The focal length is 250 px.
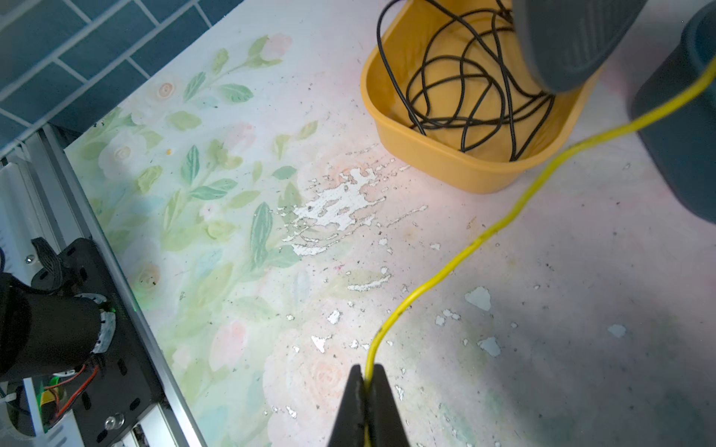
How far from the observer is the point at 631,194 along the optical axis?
0.22 metres

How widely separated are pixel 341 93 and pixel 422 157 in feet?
0.48

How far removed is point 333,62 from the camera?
31.1 centimetres

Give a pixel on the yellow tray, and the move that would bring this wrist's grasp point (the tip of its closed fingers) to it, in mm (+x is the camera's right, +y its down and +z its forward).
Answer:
(446,170), offset (70, -100, 116)

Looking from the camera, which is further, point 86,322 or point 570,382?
point 86,322

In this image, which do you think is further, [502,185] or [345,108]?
[345,108]

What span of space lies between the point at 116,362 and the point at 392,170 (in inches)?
12.34

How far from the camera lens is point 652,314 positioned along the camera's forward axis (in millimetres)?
193

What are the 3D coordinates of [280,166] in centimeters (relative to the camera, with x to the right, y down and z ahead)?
(-9.3, -7.0, 28.0)

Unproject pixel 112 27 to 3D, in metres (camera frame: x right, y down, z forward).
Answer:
(-0.339, -0.261, 0.340)

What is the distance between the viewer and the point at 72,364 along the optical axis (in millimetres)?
218

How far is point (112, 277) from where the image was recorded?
0.891ft

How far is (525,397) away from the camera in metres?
0.19

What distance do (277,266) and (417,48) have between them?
0.26 metres

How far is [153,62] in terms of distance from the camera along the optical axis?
0.39m

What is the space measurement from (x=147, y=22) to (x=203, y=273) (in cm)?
36.6

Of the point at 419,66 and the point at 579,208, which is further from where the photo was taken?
the point at 419,66

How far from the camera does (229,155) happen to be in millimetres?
295
